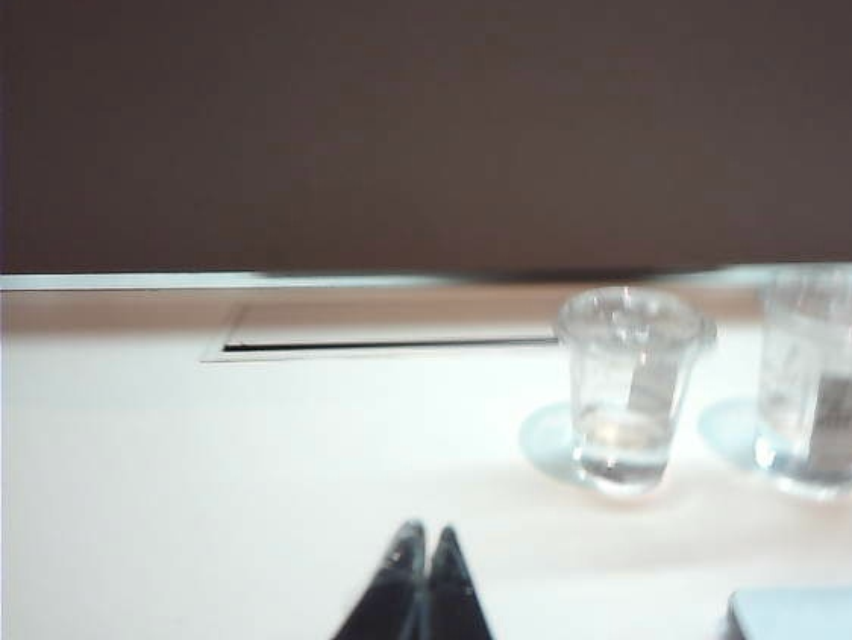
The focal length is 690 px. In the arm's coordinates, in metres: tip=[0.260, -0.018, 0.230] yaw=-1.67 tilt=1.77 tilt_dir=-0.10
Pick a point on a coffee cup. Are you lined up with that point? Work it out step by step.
Coffee cup: pixel (629, 387)
Spot straight below the gripper: below the image
Offset right in the image ≈ 0.086 m
Offset up in the image ≈ 0.290 m
Image right, in the arm's axes = (cos(yaw), sin(yaw)) = (cos(-1.67), sin(-1.67)) = (-0.099, -0.995)
Image up, in the arm's axes = (-sin(yaw), cos(yaw)) = (0.995, -0.099)
Move = offset right × image right + offset up × image up = 0.086 × (-0.099, -0.995) + 0.290 × (0.995, -0.099) = (0.280, -0.114) m
Goal = tip + move = (0.260, -0.018) + (0.280, -0.114) = (0.540, -0.132) m
Distance to move = √(0.280² + (-0.114)²) = 0.302 m
Lined up (within 0.02 m)? 0.302 ≥ 0.02, so no
